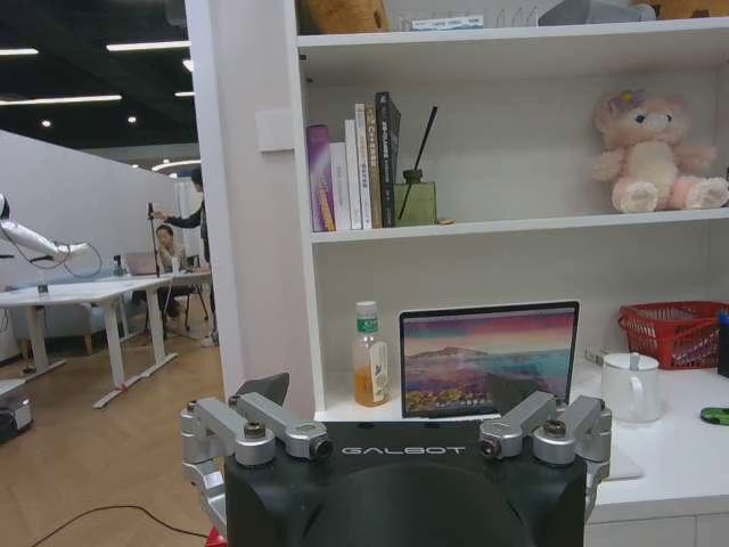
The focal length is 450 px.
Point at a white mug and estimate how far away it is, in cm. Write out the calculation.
Pixel: (629, 386)
Edges: (631, 353), (631, 422)
Size in pixels = 422 − 353 = 69 px
True size ≈ 11.3 cm
Depth = focal length × true size / size in pixels = 450 × 11.3 / 69 = 73.7 cm
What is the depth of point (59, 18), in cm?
455.5
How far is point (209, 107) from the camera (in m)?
1.01
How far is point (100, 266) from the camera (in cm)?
485.6
